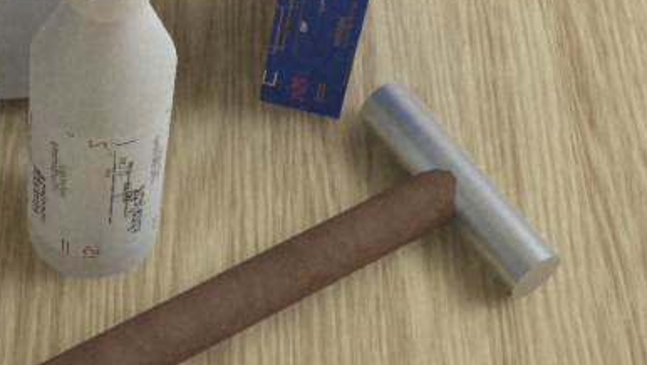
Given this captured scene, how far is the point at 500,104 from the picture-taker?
2.491 feet

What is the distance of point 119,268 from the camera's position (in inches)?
26.29

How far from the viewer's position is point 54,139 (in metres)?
0.601

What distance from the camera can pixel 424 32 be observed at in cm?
78.0

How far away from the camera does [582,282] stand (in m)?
0.705
